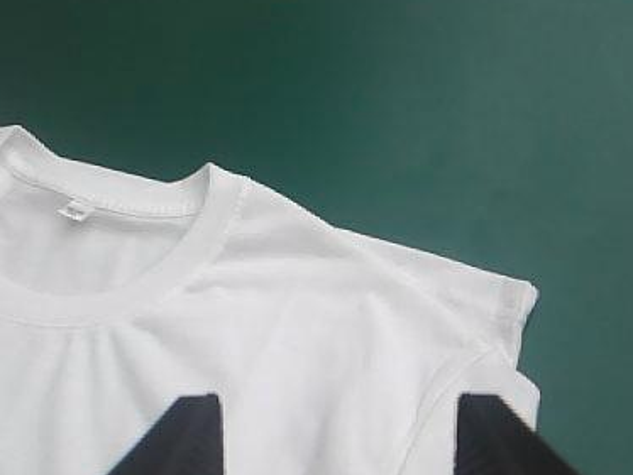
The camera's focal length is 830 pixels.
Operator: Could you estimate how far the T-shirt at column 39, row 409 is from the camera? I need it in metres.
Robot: Roughly 0.437 metres from the viewpoint.
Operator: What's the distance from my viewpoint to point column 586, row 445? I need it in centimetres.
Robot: Around 41.5 centimetres.
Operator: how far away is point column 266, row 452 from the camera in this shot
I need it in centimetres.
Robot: Maybe 41.7 centimetres.
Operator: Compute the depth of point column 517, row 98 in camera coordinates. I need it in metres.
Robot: Roughly 0.570 metres.
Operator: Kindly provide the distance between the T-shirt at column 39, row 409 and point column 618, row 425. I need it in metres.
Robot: Roughly 0.295 metres.
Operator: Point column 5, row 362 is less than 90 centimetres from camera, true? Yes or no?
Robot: yes
